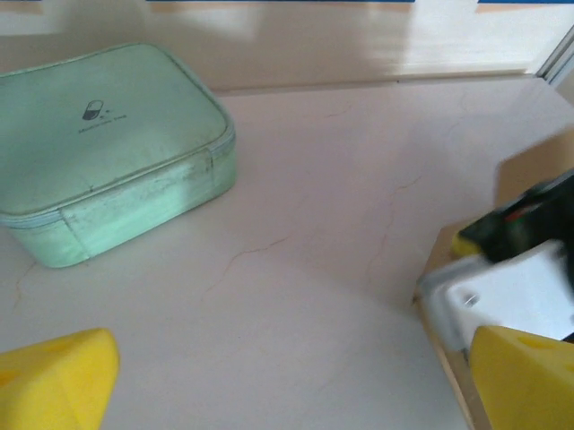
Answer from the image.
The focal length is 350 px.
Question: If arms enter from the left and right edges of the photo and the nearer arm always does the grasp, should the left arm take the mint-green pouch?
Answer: Yes

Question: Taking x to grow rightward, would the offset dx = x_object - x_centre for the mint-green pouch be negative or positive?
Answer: Negative

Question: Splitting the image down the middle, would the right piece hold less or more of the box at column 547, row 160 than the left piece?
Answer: More

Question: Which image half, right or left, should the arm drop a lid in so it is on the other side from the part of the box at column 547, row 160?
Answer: Left

